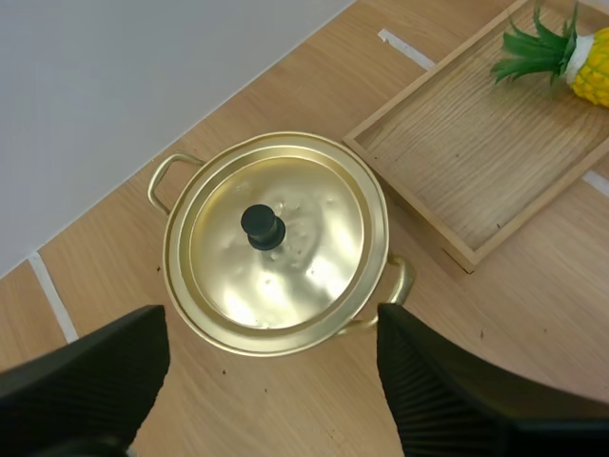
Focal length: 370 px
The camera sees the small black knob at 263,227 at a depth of 24.1 cm.
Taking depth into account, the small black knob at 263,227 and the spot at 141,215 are 20.5 cm apart.
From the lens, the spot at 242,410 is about 29.7 cm away.
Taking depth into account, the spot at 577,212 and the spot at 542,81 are 12.8 cm apart.
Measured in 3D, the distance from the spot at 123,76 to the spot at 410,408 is 34.8 cm.
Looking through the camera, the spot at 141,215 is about 38.4 cm away.
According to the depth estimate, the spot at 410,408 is 8.7 cm from the camera.
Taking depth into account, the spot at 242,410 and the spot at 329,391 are 7.3 cm apart.
